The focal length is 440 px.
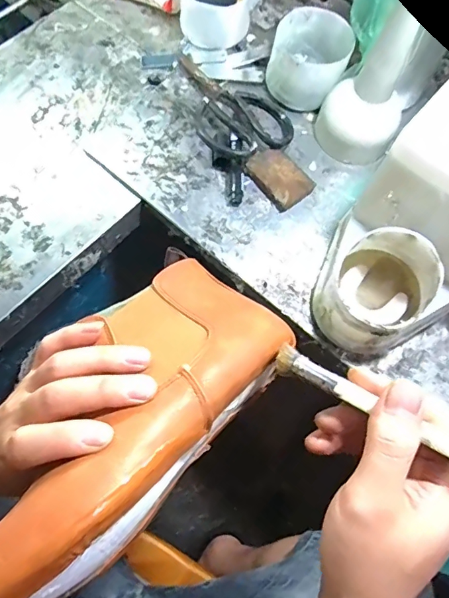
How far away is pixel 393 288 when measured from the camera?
443 mm

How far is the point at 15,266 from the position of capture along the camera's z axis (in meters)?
0.462

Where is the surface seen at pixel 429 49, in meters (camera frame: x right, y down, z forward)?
(0.223, -0.271, 0.500)

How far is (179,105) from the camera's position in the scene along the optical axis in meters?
0.546

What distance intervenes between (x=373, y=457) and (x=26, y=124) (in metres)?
0.520

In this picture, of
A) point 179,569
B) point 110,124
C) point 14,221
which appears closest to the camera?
point 14,221

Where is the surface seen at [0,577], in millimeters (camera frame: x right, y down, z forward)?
(-103, 128, 197)

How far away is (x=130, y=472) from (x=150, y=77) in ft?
1.654

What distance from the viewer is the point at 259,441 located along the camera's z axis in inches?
39.39

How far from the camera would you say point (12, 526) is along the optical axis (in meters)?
0.212

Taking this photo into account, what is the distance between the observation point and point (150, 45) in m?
0.590

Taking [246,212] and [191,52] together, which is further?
[191,52]

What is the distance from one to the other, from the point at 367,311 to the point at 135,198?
0.277 m

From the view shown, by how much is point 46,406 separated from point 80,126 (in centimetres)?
39.7

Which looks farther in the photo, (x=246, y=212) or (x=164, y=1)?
(x=164, y=1)

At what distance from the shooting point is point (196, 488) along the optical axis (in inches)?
39.17

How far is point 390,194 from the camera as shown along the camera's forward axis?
0.393 m

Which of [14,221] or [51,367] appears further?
[14,221]

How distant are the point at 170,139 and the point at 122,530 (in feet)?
1.396

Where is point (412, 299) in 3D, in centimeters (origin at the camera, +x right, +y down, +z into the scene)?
(18.3, 0.1, 43.5)

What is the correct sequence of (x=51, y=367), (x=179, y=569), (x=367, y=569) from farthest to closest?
(x=179, y=569) → (x=51, y=367) → (x=367, y=569)

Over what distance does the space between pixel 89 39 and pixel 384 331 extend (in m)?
0.530

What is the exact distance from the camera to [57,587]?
226 millimetres
